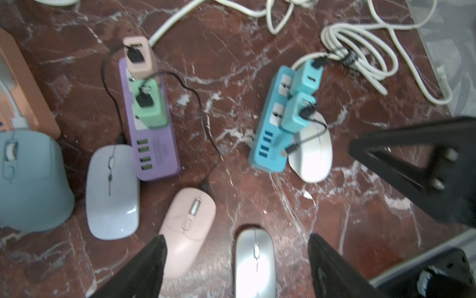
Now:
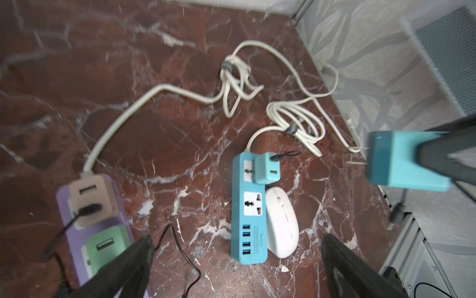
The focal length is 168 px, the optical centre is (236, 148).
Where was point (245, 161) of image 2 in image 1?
[284, 76]
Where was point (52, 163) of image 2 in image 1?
[119, 48]
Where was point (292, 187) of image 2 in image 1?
[334, 122]
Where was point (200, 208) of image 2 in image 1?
[230, 114]
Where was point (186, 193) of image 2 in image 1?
[219, 97]
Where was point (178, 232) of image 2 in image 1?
[208, 127]
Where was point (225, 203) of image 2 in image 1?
[255, 116]
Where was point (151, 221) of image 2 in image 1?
[186, 111]
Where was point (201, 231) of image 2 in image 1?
[228, 133]
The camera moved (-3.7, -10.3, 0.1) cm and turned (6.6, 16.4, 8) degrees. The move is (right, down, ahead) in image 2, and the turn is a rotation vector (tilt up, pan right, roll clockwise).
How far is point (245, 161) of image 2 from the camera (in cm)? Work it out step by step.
In image 1: (284, 76)
Lens distortion: small, but non-square pixels can throw off triangulation
Depth ≈ 29.0 cm
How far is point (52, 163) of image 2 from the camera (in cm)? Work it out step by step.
In image 1: (119, 48)
Lens distortion: small, but non-square pixels can throw off triangulation
Depth ≈ 20.6 cm
